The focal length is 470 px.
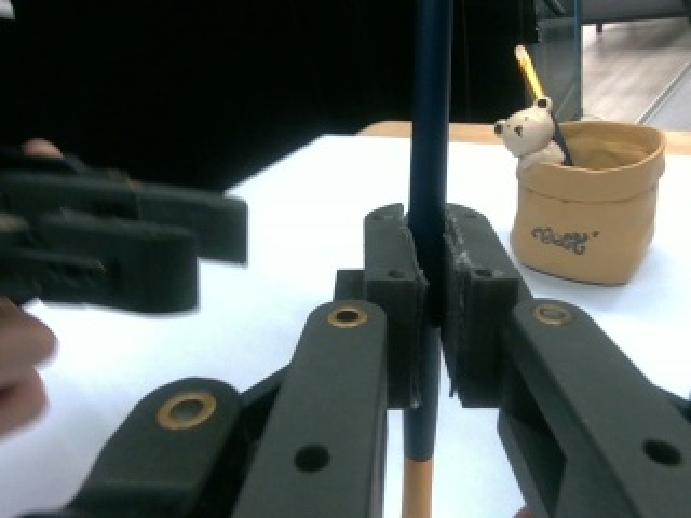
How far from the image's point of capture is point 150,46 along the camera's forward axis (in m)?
1.100

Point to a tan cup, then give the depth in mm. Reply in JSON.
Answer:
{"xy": [584, 206], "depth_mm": 240}

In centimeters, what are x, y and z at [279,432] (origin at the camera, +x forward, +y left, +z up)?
(5.3, 0.7, -1.9)

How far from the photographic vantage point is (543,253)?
10.78 inches

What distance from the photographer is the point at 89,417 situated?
0.301 metres

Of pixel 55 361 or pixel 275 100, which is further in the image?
pixel 275 100

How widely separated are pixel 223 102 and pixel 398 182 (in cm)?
93.8

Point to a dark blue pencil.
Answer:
[428, 111]

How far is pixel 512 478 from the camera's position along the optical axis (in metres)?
0.191

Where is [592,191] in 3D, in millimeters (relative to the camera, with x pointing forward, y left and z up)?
(232, -128, 35)

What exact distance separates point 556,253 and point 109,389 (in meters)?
0.294

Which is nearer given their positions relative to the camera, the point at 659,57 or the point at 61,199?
the point at 61,199

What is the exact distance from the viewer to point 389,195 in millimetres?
439

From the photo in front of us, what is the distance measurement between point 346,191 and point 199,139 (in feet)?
2.896

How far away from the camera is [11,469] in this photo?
0.283 meters

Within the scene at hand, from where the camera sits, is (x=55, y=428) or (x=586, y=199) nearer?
(x=586, y=199)

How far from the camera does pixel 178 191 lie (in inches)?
7.03

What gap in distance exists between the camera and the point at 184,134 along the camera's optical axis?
120.3 cm
